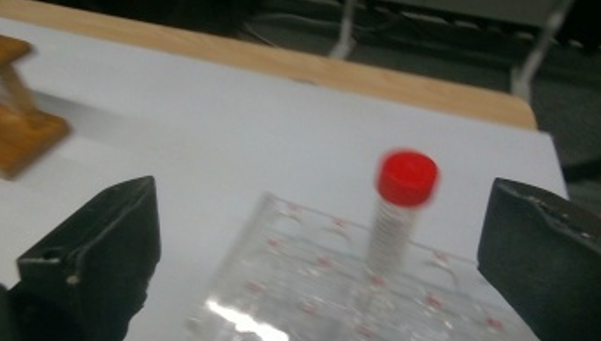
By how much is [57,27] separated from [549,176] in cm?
61.3

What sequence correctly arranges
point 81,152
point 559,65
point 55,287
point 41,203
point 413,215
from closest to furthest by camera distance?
point 55,287 < point 413,215 < point 41,203 < point 81,152 < point 559,65

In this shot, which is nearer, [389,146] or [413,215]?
[413,215]

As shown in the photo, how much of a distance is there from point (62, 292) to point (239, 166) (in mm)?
256

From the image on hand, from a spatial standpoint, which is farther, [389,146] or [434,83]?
[434,83]

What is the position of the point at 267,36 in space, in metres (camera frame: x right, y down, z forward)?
(-0.158, -0.646, 1.838)

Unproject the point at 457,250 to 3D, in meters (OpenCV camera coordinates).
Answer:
(0.107, 0.055, 0.266)

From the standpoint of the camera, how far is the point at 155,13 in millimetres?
1492

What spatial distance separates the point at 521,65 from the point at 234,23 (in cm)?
127.8

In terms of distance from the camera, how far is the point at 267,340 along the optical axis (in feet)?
0.485

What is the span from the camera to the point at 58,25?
0.519 meters

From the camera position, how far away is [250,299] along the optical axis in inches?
6.20

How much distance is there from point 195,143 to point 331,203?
0.130 m

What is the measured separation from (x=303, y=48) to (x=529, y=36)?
1100 mm

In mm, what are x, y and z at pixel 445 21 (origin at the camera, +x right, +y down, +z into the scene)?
(740, -761, 1998)

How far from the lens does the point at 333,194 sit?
0.973ft

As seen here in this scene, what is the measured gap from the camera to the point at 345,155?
32.9 centimetres

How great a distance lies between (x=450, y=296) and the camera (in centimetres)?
16.4

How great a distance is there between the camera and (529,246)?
7.5 centimetres

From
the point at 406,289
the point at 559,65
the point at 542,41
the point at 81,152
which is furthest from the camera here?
the point at 559,65

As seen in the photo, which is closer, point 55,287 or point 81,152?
point 55,287

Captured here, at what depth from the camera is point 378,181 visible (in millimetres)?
139

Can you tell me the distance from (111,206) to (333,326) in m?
0.109
